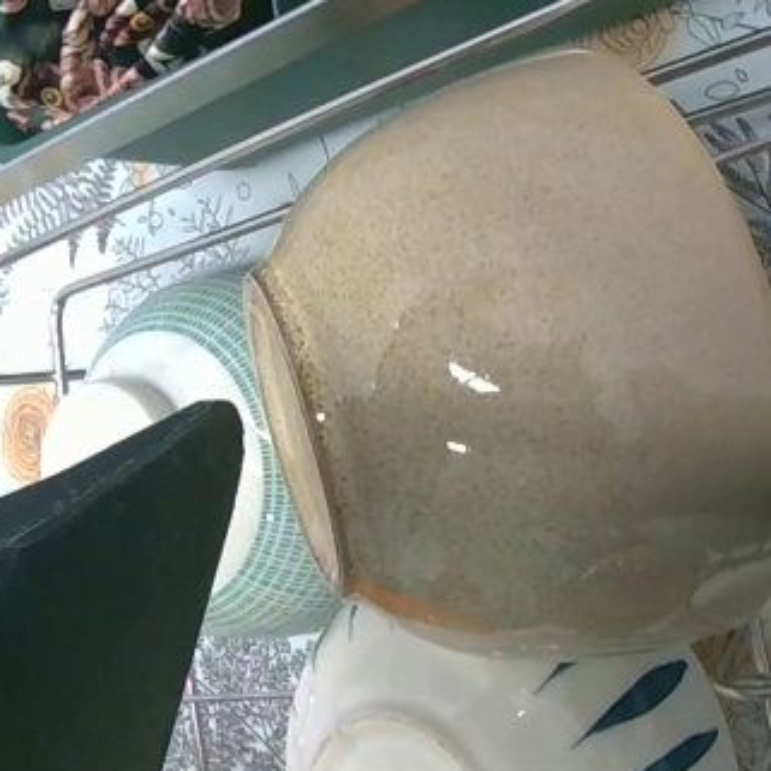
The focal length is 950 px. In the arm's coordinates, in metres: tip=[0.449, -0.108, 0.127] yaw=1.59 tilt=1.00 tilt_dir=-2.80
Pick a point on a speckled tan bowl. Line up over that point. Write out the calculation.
Speckled tan bowl: pixel (517, 325)
Going straight down, the gripper lands at: (512, 429)
Error right in the picture ≈ 0.008 m
Error up in the picture ≈ 0.016 m
Picture right, in the arm's axes = (cos(yaw), sin(yaw)) = (cos(1.59), sin(1.59)) = (-0.019, 1.000)
Picture up, in the arm's axes = (-sin(yaw), cos(yaw)) = (-1.000, -0.019)
Move = error right × picture right + error up × picture up = 0.008 × (-0.019, 1.000) + 0.016 × (-1.000, -0.019) = (-0.016, 0.008) m
Goal = tip + move = (0.449, -0.108) + (-0.016, 0.008) = (0.433, -0.100) m
Distance to move = √((-0.016)² + 0.008²) = 0.018 m
Lined up already (within 0.02 m)? 0.018 < 0.02, so yes
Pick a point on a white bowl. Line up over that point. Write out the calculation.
White bowl: pixel (440, 764)
Going straight down, the gripper lands at: (512, 429)
Error right in the picture ≈ -0.033 m
Error up in the picture ≈ -0.070 m
Picture right, in the arm's axes = (cos(yaw), sin(yaw)) = (cos(1.59), sin(1.59)) = (-0.019, 1.000)
Picture up, in the arm's axes = (-sin(yaw), cos(yaw)) = (-1.000, -0.019)
Move = error right × picture right + error up × picture up = -0.033 × (-0.019, 1.000) + (-0.070) × (-1.000, -0.019) = (0.071, -0.032) m
Goal = tip + move = (0.449, -0.108) + (0.071, -0.032) = (0.520, -0.140) m
Distance to move = √(0.071² + (-0.032)²) = 0.078 m
Lined up already (within 0.02 m)? 0.078 ≥ 0.02, so no
